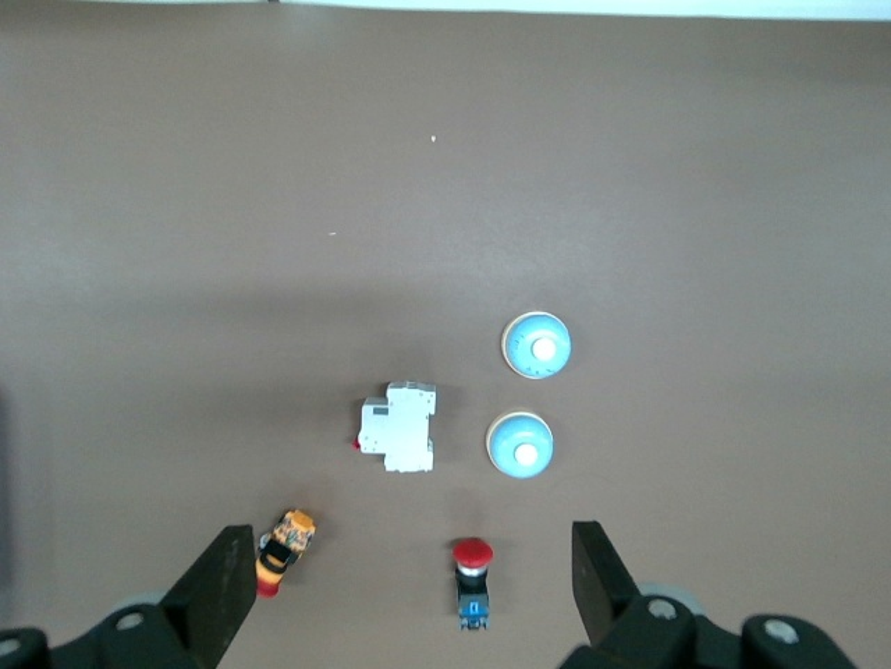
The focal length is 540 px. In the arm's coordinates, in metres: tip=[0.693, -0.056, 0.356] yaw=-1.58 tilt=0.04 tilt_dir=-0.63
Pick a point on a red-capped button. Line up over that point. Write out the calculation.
Red-capped button: at (471, 554)
Where the gripper would land: (425, 367)
Offset right in the image ≈ 0.041 m
Offset up in the image ≈ -0.178 m
Image right, in the arm's axes = (cos(yaw), sin(yaw)) = (cos(-1.58), sin(-1.58)) = (-0.009, -1.000)
Image up, in the arm's axes = (-sin(yaw), cos(yaw)) = (1.000, -0.009)
Move = offset right × image right + offset up × image up = 0.041 × (-0.009, -1.000) + (-0.178) × (1.000, -0.009) = (-0.178, -0.039) m
New position = tip + move = (0.693, -0.056) + (-0.178, -0.039) = (0.515, -0.095) m
Distance to move = √((-0.178)² + (-0.039)²) = 0.182 m
Lined up to begin with (within 0.02 m)? 0.182 ≥ 0.02, so no
